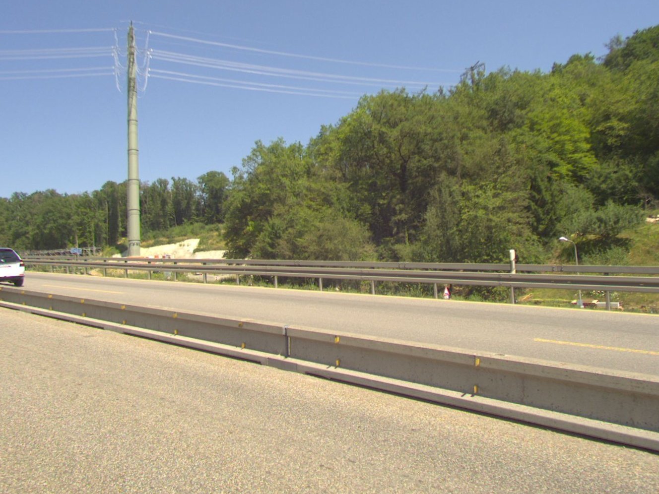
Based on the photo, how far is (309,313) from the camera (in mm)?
10279

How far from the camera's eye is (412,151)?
63.3 m

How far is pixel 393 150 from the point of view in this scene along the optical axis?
64.4 m

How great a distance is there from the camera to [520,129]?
6278cm

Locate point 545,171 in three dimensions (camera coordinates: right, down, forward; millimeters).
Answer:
(22414, -7645, 52739)

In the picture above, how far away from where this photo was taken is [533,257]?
49.5 metres

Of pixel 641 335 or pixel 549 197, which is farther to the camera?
pixel 549 197

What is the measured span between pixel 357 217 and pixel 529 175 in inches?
962

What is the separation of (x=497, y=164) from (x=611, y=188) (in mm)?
15914

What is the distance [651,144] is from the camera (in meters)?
63.9

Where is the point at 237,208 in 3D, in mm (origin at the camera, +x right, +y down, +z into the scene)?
(-14834, -6149, 79174)

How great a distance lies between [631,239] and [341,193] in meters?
32.6

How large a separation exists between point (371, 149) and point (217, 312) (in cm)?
5834

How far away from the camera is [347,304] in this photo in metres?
12.0

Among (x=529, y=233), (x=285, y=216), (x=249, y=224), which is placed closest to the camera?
(x=529, y=233)

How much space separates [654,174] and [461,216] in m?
27.6

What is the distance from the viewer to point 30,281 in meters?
16.4

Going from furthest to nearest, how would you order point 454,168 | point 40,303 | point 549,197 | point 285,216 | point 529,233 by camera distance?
point 285,216 → point 454,168 → point 549,197 → point 529,233 → point 40,303

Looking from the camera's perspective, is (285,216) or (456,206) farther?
(285,216)

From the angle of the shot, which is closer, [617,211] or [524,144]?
[617,211]

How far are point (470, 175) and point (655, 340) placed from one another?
5094 centimetres

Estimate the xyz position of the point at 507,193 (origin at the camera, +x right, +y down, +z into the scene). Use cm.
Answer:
(1764, -515, 5012)

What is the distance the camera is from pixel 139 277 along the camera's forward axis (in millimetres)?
23849
